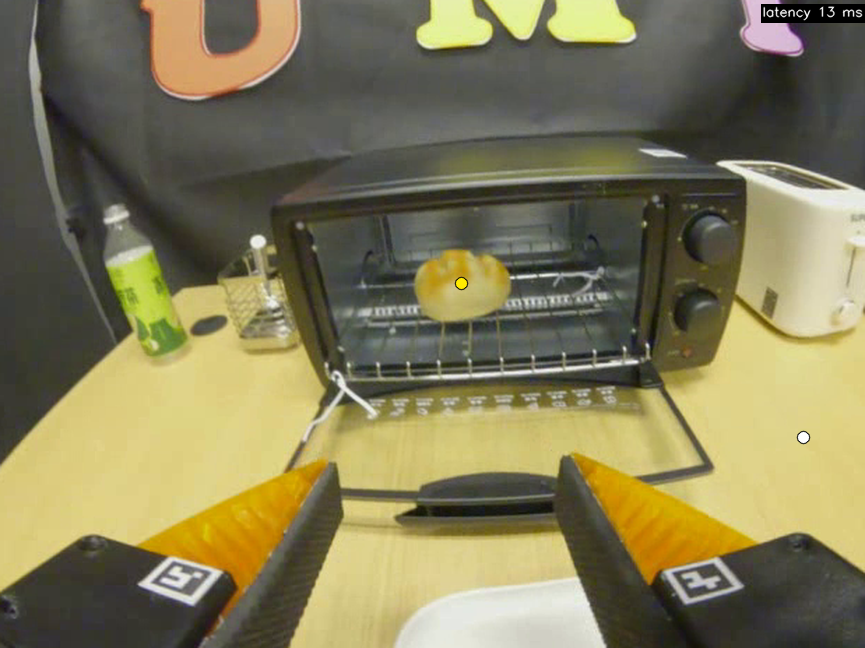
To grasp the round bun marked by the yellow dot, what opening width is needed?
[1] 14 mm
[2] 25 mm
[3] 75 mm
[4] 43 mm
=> 3
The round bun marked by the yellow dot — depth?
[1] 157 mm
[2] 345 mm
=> 2
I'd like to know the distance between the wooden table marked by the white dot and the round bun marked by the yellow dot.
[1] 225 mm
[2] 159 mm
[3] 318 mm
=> 3
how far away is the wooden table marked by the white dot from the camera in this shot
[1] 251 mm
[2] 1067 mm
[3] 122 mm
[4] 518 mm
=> 1
